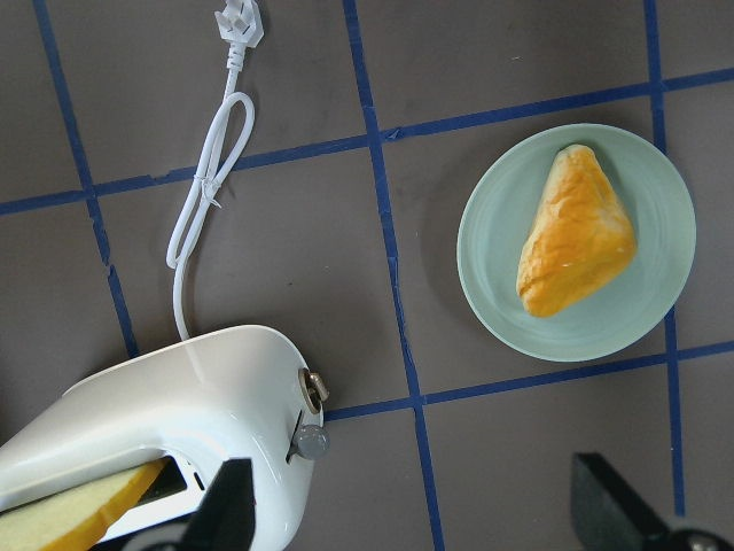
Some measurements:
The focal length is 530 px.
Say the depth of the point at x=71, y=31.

42.6 centimeters

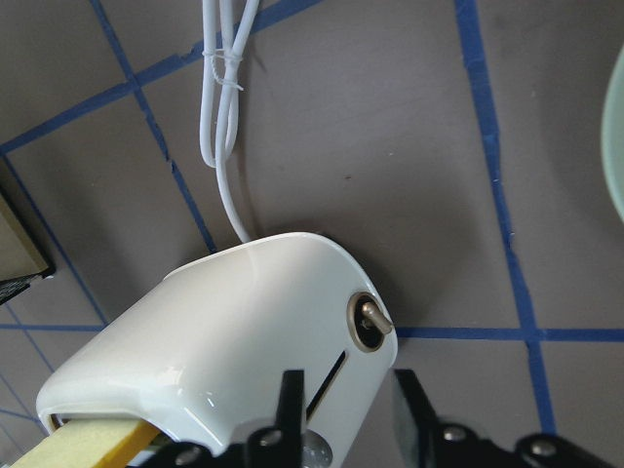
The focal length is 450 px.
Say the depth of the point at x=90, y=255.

50.6 centimeters

